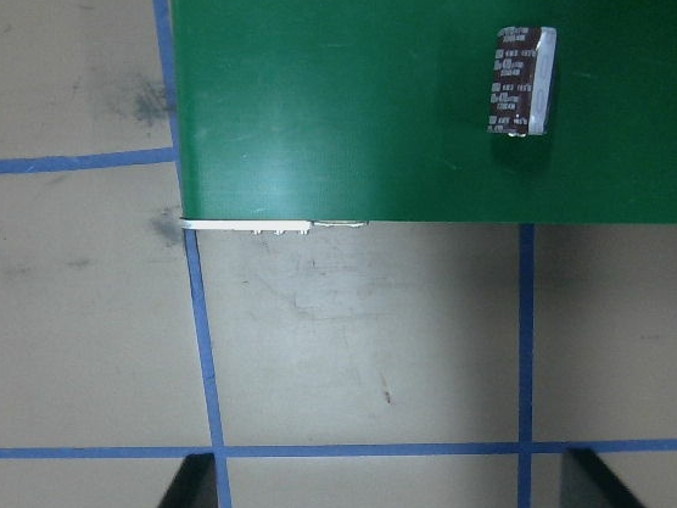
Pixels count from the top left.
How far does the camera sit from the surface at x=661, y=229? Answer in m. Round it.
~0.38 m.
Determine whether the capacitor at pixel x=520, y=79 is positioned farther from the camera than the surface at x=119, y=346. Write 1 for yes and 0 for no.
0
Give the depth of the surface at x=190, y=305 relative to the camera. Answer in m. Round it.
~0.43 m.
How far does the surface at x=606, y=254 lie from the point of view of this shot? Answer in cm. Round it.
~39 cm.
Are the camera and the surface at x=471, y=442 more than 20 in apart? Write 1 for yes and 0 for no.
0
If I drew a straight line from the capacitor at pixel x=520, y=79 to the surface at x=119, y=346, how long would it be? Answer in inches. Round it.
~14 in.
